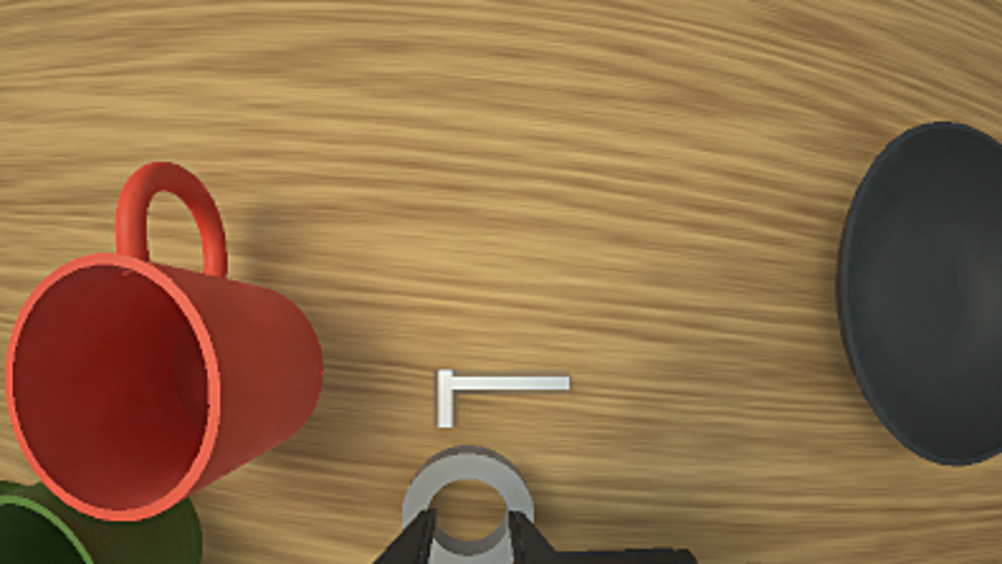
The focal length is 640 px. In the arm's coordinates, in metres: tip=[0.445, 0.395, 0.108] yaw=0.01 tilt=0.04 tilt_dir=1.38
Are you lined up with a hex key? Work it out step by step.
Hex key: at (489, 385)
Going straight down, the gripper lands at: (471, 462)
Offset right in the image ~ 0.006 m
Offset up in the image ~ 0.029 m
Image right, in the arm's axes = (cos(yaw), sin(yaw)) = (cos(0.01), sin(0.01)) = (1.000, 0.010)
Image up, in the arm's axes = (-sin(yaw), cos(yaw)) = (-0.010, 1.000)
Move = offset right * image right + offset up * image up = 0.006 * (1.000, 0.010) + 0.029 * (-0.010, 1.000) = (0.006, 0.029) m
Target = tip + move = (0.445, 0.395) + (0.006, 0.029) = (0.451, 0.424) m
Distance to move = sqrt(0.006**2 + 0.029**2) = 0.030 m
Lined up (within 0.02 m)? 0.030 >= 0.02, so no
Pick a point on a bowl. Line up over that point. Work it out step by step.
Bowl: at (952, 294)
Going straight down, the gripper lands at: (471, 462)
Offset right in the image ~ 0.240 m
Offset up in the image ~ 0.073 m
Image right, in the arm's axes = (cos(yaw), sin(yaw)) = (cos(0.01), sin(0.01)) = (1.000, 0.010)
Image up, in the arm's axes = (-sin(yaw), cos(yaw)) = (-0.010, 1.000)
Move = offset right * image right + offset up * image up = 0.240 * (1.000, 0.010) + 0.073 * (-0.010, 1.000) = (0.239, 0.075) m
Target = tip + move = (0.445, 0.395) + (0.239, 0.075) = (0.684, 0.470) m
Distance to move = sqrt(0.239**2 + 0.075**2) = 0.250 m
Lined up before the move (within 0.02 m)? 0.250 >= 0.02, so no
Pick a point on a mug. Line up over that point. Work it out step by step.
Mug: at (142, 367)
Going straight down, the gripper lands at: (471, 462)
Offset right in the image ~ -0.131 m
Offset up in the image ~ 0.032 m
Image right, in the arm's axes = (cos(yaw), sin(yaw)) = (cos(0.01), sin(0.01)) = (1.000, 0.010)
Image up, in the arm's axes = (-sin(yaw), cos(yaw)) = (-0.010, 1.000)
Move = offset right * image right + offset up * image up = -0.131 * (1.000, 0.010) + 0.032 * (-0.010, 1.000) = (-0.131, 0.031) m
Target = tip + move = (0.445, 0.395) + (-0.131, 0.031) = (0.314, 0.426) m
Distance to move = sqrt((-0.131)**2 + 0.031**2) = 0.135 m
Lined up before the move (within 0.02 m)? 0.135 >= 0.02, so no
